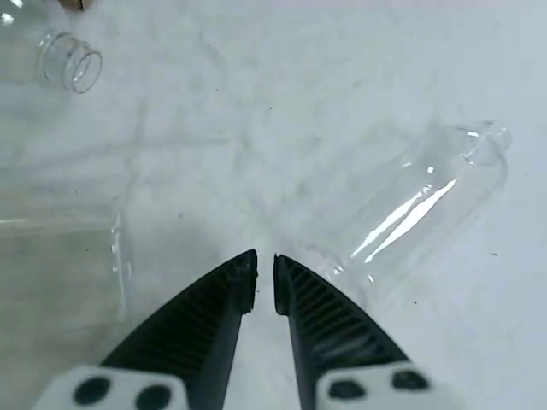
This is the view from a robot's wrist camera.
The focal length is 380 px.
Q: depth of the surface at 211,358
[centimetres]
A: 8.8
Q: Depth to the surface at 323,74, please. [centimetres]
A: 19.4
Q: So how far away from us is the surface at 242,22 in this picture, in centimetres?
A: 19.1
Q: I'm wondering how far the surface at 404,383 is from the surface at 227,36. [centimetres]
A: 16.9
